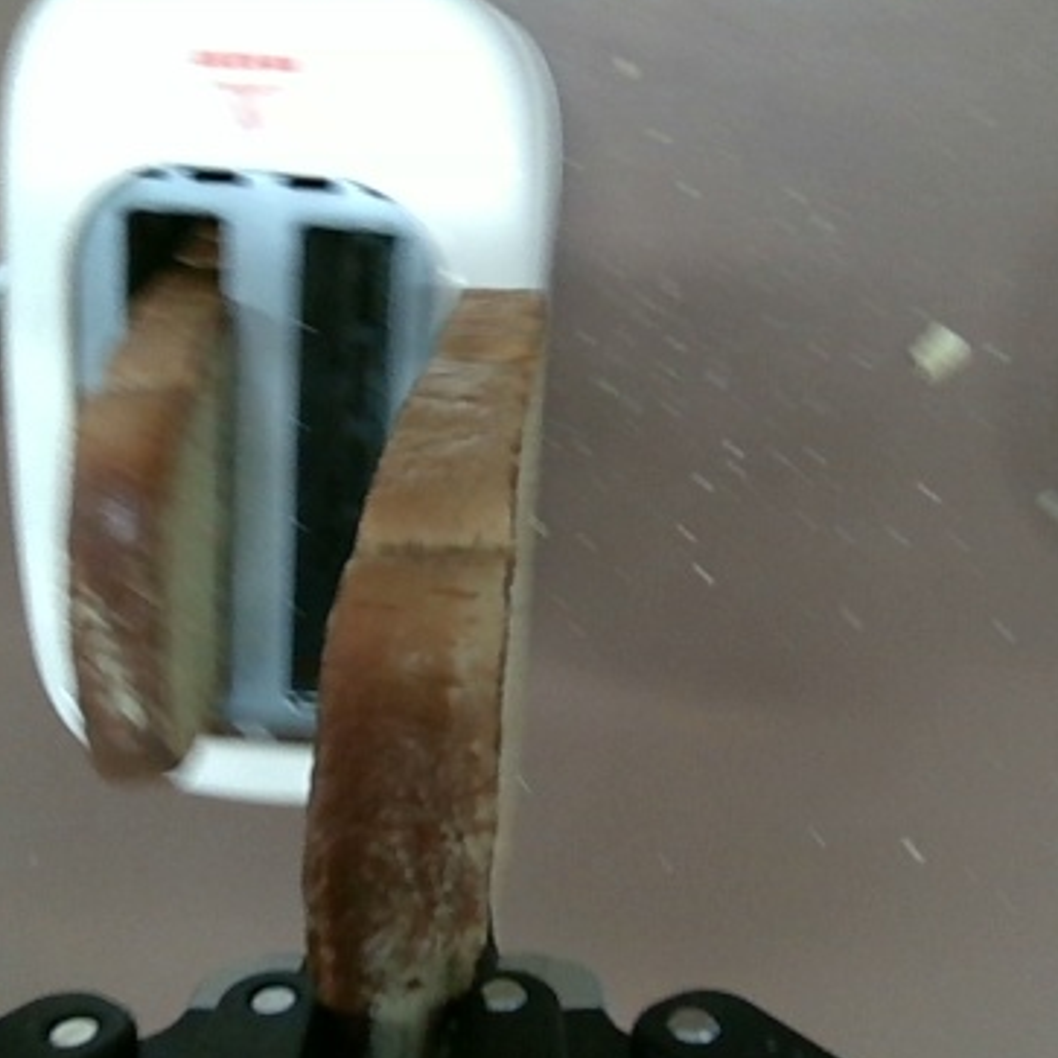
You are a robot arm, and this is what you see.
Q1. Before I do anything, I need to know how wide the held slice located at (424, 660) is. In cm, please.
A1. 2 cm.

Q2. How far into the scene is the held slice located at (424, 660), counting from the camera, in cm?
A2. 13 cm.

